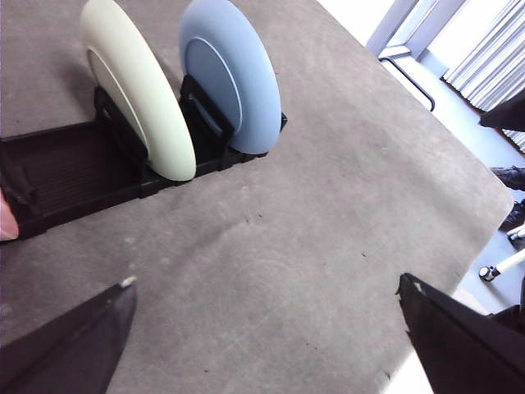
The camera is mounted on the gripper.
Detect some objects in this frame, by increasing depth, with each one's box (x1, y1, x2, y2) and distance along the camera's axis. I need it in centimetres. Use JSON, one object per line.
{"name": "blue plate", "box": [179, 0, 281, 154], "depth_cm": 39.4}
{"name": "black dish rack", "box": [0, 76, 267, 240], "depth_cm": 40.7}

